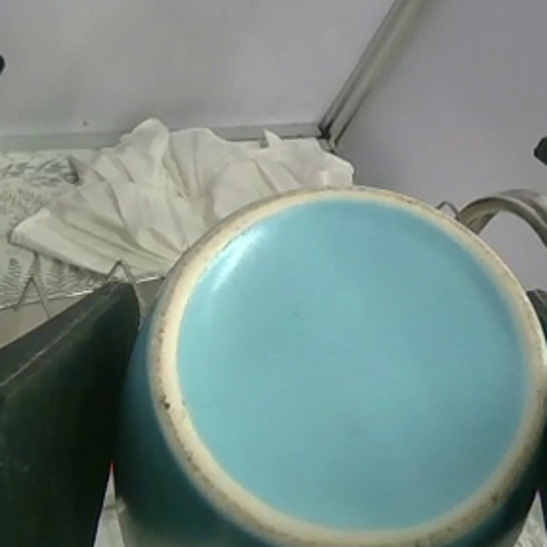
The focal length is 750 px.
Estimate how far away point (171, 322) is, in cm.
10.6
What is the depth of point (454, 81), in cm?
91.5
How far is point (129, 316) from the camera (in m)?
0.14
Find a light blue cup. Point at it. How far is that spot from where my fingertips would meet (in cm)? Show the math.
Where the fingertips would meet: pixel (320, 308), depth ≈ 14.9 cm
Light blue cup: pixel (337, 385), depth ≈ 10.5 cm
Forward = object depth − fingertip depth = 10.5 − 14.9 = -4.4 cm
Right of the fingertips ≈ 0.4 cm
Down from the fingertips ≈ 0.5 cm
Straight-line distance = √(forward² + right² + down²) = √((-4.4)² + 0.4² + 0.5²) = 4.4 cm
